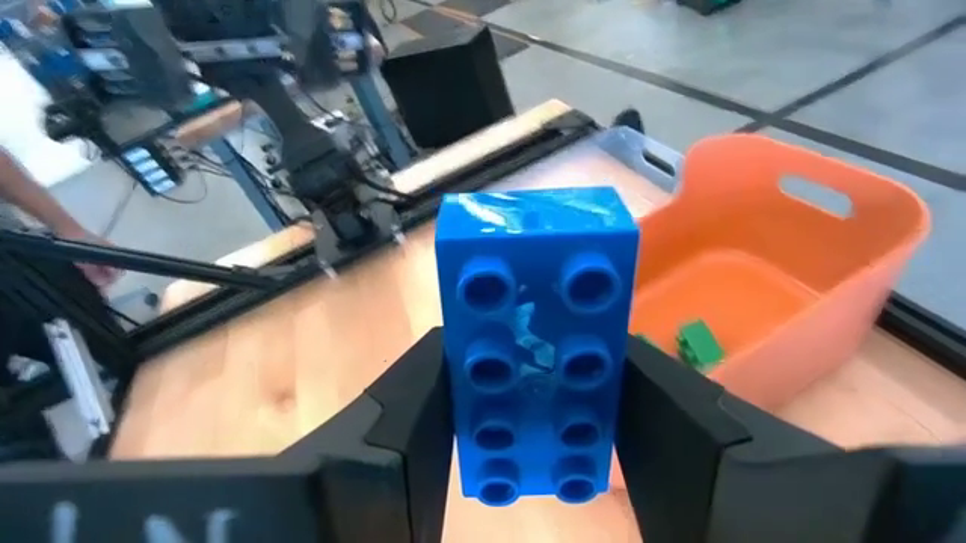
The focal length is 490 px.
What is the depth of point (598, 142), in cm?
63.6
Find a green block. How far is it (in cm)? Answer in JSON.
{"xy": [699, 349], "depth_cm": 36.0}
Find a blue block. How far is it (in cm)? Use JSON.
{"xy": [535, 246], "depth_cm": 7.7}
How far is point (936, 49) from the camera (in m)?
2.05
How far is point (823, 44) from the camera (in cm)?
236.7
